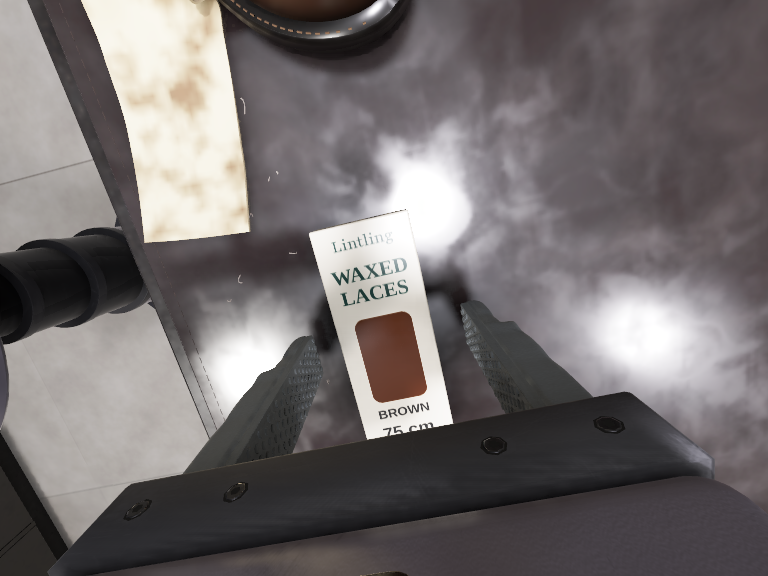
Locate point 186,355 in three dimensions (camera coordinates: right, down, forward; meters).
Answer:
(-0.123, 0.042, 0.211)

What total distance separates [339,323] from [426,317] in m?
0.045

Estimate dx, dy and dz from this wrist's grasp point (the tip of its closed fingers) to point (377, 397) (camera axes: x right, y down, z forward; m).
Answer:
(-0.007, 0.033, 0.003)

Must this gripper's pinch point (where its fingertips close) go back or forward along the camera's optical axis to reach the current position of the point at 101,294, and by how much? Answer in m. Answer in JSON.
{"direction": "forward", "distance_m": 0.355}

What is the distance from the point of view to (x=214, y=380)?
0.678 feet

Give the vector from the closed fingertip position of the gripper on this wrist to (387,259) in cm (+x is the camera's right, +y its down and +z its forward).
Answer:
(-0.1, -4.2, -1.6)

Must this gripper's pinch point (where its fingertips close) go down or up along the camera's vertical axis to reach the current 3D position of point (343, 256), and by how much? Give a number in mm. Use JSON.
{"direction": "up", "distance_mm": 44}

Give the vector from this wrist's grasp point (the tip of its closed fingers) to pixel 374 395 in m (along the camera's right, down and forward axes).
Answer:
(-0.008, 0.031, 0.003)

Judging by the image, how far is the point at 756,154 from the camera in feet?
0.554

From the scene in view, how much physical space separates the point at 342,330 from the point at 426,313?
45mm

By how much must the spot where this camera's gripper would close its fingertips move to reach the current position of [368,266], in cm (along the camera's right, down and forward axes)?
(-1.1, -3.9, -1.5)

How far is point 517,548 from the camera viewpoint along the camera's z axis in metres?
0.044

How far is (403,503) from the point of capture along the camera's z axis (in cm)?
5.5

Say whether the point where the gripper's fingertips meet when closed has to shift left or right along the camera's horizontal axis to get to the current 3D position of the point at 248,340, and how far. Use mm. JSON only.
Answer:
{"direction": "left", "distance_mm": 83}

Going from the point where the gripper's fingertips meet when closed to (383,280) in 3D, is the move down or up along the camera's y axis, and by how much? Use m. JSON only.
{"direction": "up", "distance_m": 0.032}

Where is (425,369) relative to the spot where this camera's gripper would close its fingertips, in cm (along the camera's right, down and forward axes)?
(1.9, 1.6, -0.1)

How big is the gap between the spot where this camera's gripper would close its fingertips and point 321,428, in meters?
0.080

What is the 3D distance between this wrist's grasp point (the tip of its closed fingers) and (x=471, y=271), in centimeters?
5.8

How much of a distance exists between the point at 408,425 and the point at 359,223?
0.115 meters

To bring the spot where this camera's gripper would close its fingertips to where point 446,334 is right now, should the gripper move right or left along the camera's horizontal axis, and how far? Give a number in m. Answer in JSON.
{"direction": "right", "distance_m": 0.033}
